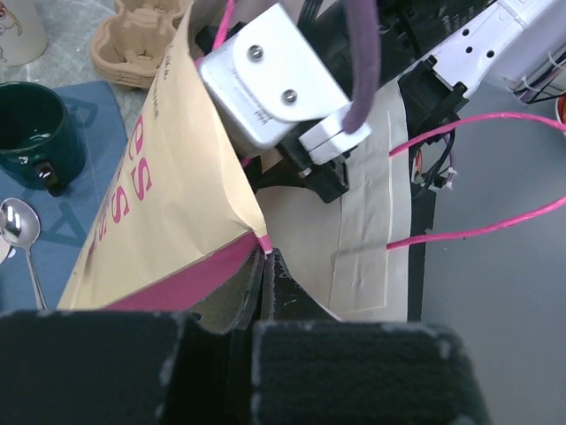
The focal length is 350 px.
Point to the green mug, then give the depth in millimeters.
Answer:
(31, 133), 403 millimeters

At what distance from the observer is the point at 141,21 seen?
467 millimetres

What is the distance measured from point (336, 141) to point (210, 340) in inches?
3.79

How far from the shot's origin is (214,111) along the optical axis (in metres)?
0.130

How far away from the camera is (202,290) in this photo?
6.05 inches

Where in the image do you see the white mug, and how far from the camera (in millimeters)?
(18, 31), 437 millimeters

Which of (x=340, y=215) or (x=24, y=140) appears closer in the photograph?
(x=340, y=215)

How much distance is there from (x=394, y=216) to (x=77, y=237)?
1.117 feet

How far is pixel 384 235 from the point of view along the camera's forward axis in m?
0.219

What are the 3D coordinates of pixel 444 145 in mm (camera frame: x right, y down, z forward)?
(265, -112, 560)

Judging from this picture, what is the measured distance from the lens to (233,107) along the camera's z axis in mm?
131

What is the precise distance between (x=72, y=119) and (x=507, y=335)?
2.056 ft

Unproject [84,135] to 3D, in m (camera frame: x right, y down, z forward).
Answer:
(-0.252, -0.101, 0.439)

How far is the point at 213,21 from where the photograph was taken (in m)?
0.176

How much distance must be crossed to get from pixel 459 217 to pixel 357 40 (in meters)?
0.485

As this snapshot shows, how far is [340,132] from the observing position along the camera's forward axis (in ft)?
0.403

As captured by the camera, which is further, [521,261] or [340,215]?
[521,261]

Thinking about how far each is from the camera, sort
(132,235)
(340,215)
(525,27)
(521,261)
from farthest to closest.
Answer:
(521,261) > (525,27) > (340,215) > (132,235)

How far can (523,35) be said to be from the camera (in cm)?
62.0
